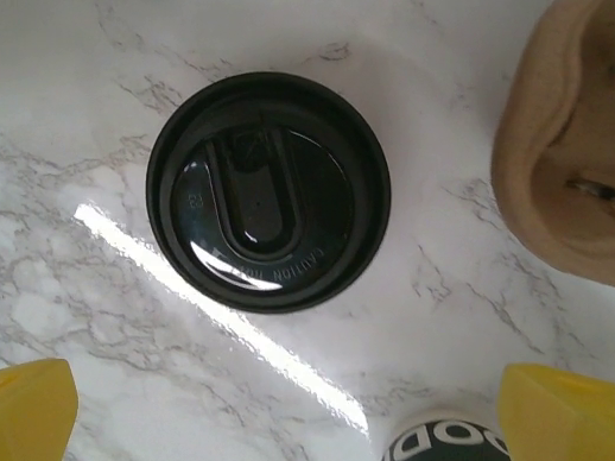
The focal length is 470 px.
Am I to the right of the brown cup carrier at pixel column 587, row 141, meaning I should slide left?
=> No.
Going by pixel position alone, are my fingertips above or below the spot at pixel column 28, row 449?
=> Above.
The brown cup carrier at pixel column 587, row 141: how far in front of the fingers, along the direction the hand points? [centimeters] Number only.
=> 11.0
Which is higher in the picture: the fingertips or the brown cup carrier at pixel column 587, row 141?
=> The brown cup carrier at pixel column 587, row 141.
